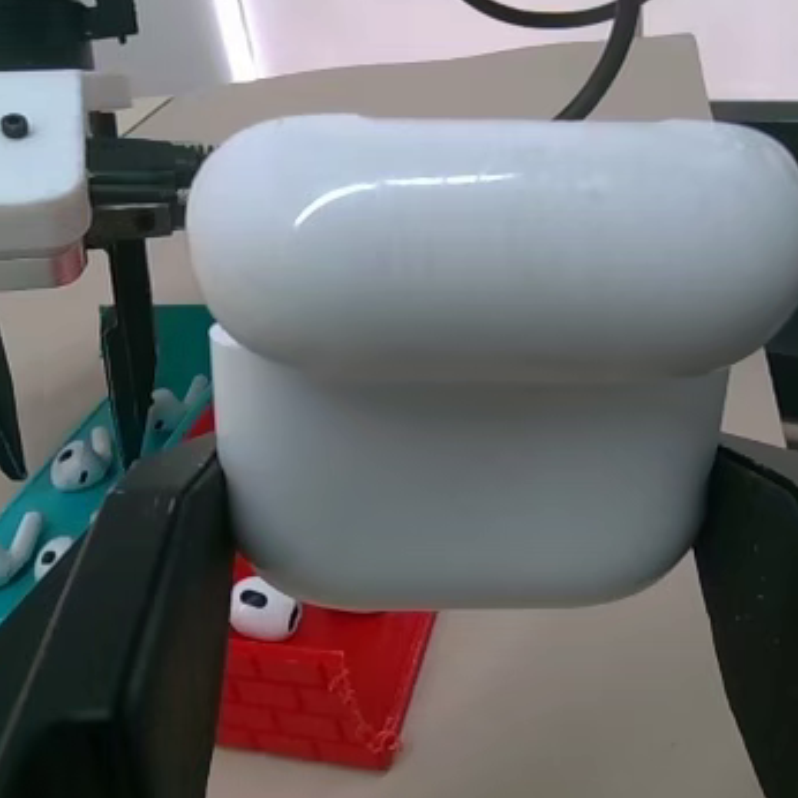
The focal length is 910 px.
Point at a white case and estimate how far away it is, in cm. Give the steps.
Location: (497, 374)
Edge pixels: (213, 360), (729, 368)
Size in the image = √((729 − 213)² + (368 − 360)²) = 516 px
Real size ≈ 4.5 cm
Distance = focal length × real size ÷ size in the image = 910 × 4.5 ÷ 516 = 7.9 cm
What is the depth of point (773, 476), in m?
0.081
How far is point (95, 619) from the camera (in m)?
0.066
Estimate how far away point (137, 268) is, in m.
0.248
